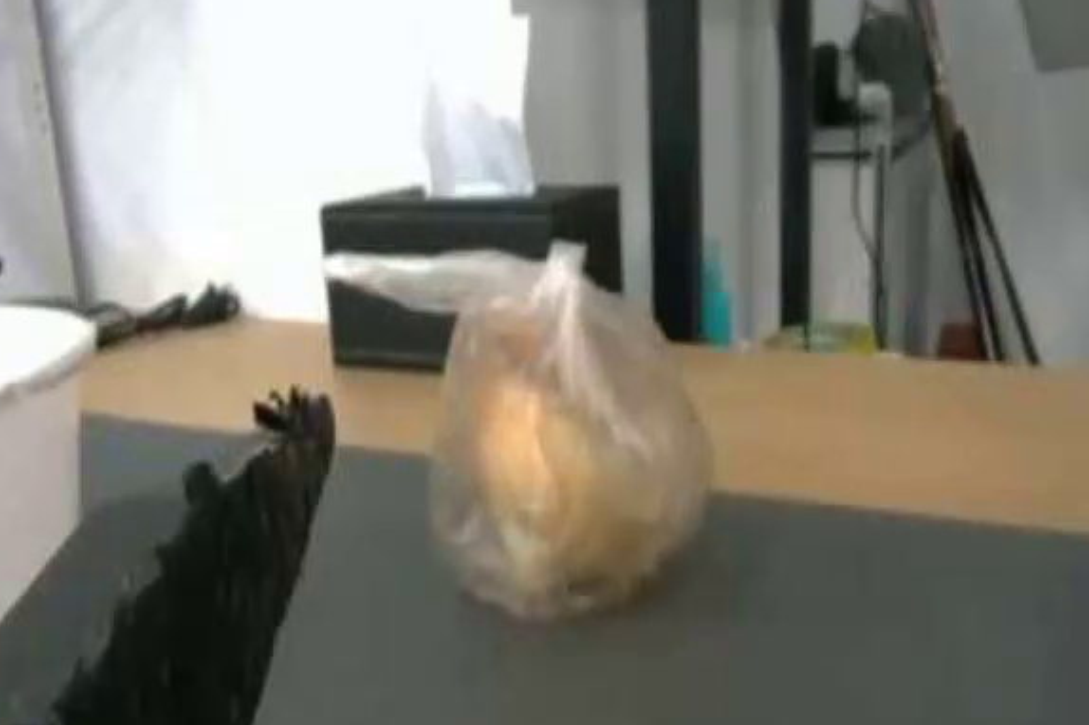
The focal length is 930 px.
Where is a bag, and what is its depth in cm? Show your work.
Location: (560, 456)
Endpoints: (430, 448), (669, 350)
Apparent size = sqrt((669 - 430)^2 + (448 - 350)^2) = 258 px
Actual size: about 10.0 cm
Distance = focal length * actual size / apparent size = 930 * 10.0 / 258 = 36.0 cm
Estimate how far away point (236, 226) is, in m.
0.901
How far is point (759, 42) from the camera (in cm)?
125.8
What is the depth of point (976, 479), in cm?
47.9
